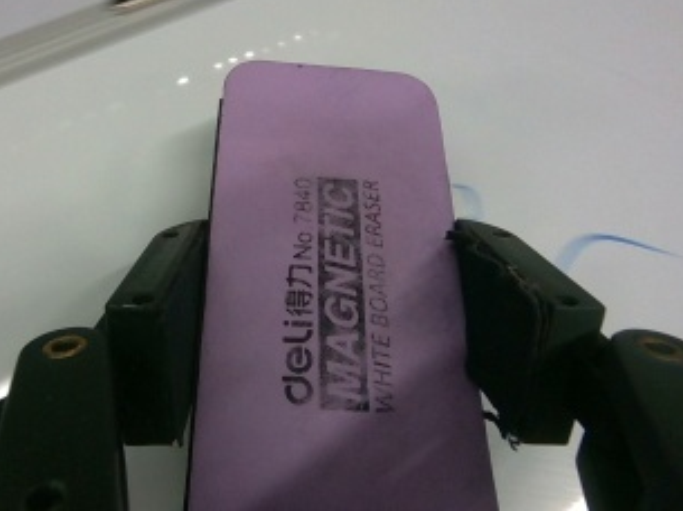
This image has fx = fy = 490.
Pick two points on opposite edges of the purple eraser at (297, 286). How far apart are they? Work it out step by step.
Physical size ≈ 4.5 cm
Opposite edges: (207, 286), (457, 286)
Apparent size = 457 - 207 = 250 px
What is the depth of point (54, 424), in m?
0.052
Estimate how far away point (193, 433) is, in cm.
7.4
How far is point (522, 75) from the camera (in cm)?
15.9
